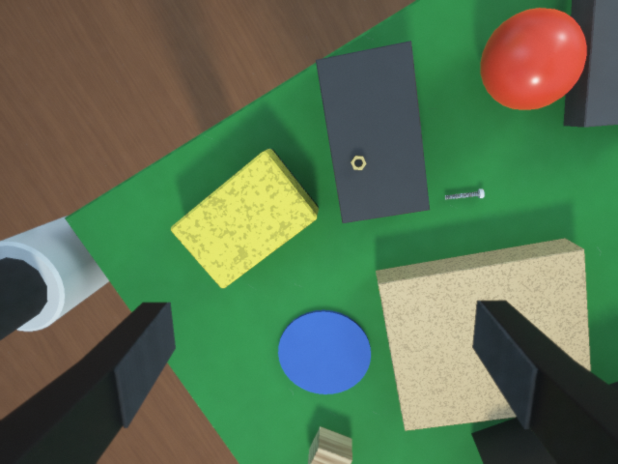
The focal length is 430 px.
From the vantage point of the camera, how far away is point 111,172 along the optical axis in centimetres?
121.1

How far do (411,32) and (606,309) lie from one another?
295mm

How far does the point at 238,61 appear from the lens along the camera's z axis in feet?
3.635

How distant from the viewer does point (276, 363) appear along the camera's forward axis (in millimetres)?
425

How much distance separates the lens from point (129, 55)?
3.686ft

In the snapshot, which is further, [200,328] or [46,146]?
[46,146]

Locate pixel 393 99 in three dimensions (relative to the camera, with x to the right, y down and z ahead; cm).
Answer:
(5.9, -9.3, 30.3)

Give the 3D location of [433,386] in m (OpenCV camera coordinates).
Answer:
(0.110, 0.136, 0.383)

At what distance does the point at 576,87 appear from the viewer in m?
0.324

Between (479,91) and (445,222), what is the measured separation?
11.0cm

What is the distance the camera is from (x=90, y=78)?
45.15 inches

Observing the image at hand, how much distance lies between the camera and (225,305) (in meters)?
0.412

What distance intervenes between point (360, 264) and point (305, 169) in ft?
0.323

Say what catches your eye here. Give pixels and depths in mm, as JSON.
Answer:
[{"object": "bolt", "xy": [469, 194], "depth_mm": 362}, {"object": "coaster", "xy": [324, 352], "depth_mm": 414}, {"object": "box", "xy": [375, 131], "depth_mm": 310}, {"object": "block", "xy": [330, 449], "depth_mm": 417}, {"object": "ball", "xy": [533, 59], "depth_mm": 278}, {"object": "nut", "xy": [358, 167], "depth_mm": 313}]

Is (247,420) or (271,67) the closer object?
(247,420)

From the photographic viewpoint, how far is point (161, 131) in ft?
3.841

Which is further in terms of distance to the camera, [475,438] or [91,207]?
[475,438]

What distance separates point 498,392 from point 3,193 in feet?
4.552
